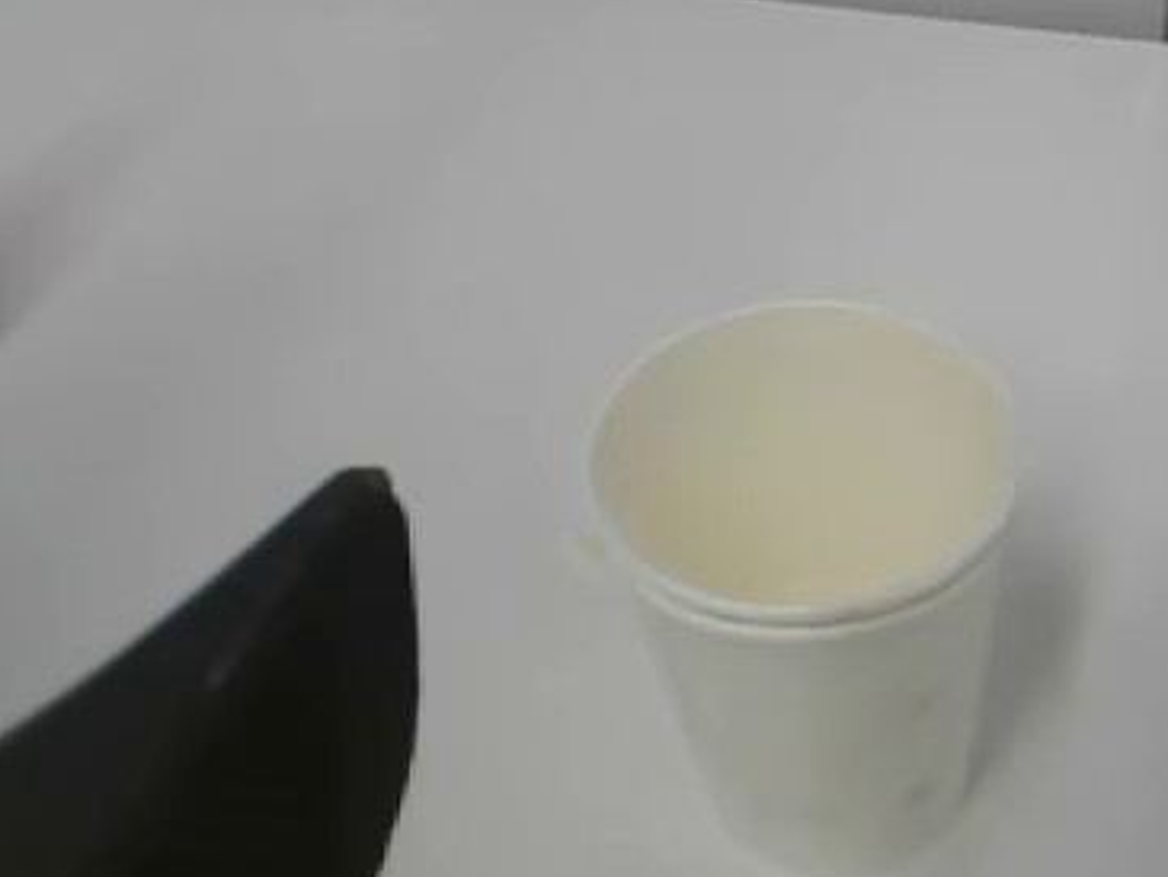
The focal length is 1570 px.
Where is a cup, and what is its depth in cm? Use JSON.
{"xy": [798, 459], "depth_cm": 29.9}
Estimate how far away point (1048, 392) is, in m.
0.396
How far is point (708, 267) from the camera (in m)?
0.445
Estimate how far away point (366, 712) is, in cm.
10.6
